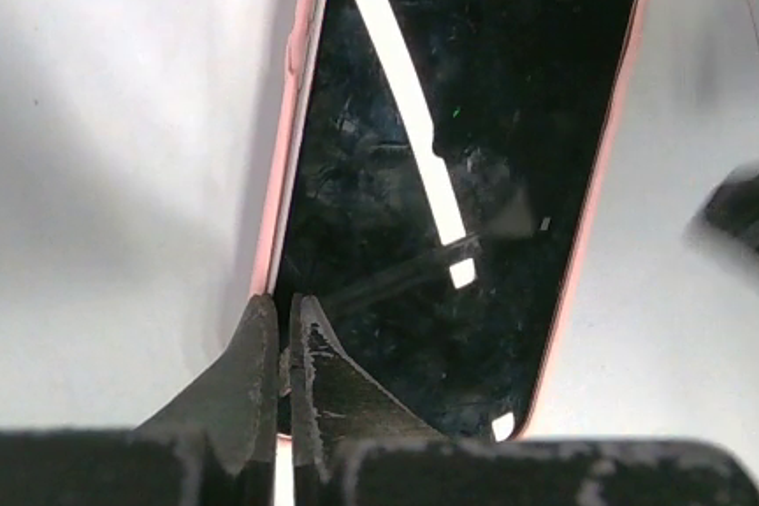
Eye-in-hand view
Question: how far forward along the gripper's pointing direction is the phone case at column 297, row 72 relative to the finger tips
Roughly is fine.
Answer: 32 mm

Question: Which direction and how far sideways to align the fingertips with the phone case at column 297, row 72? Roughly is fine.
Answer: right 3 mm

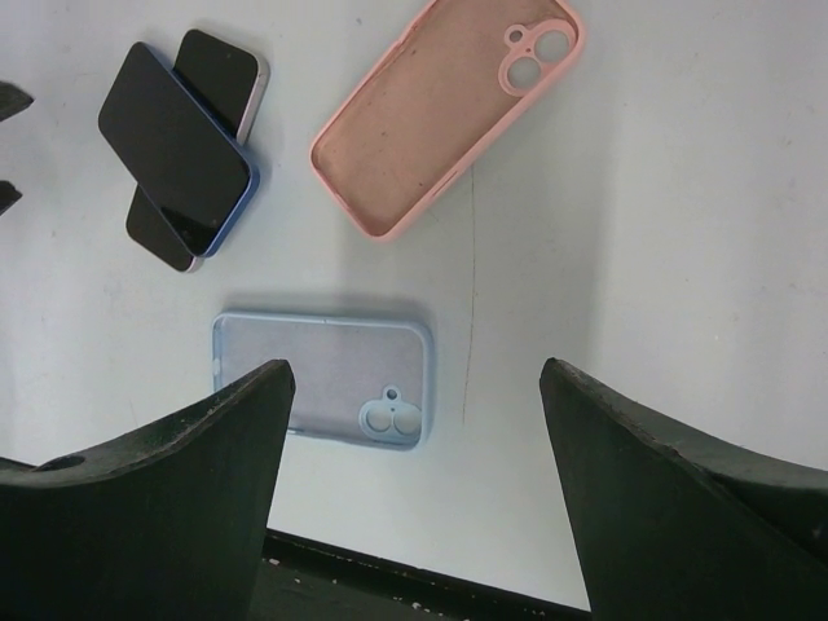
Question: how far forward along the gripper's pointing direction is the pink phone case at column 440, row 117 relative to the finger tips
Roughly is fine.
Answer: 168 mm

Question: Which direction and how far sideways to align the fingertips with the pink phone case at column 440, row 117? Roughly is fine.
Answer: right 12 mm

